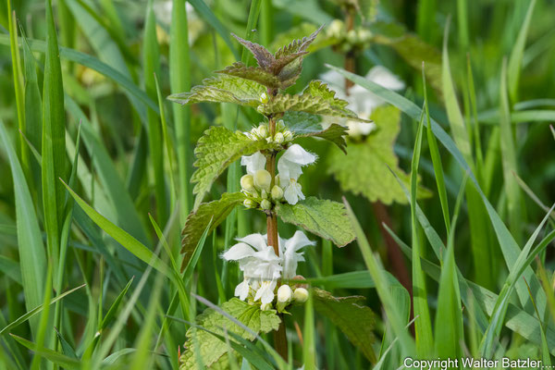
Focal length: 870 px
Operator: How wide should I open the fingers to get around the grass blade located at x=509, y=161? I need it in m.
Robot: ~0.008 meters
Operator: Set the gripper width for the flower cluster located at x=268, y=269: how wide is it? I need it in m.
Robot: ~0.038 meters
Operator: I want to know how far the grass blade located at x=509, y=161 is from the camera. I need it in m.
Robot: ~0.467 meters
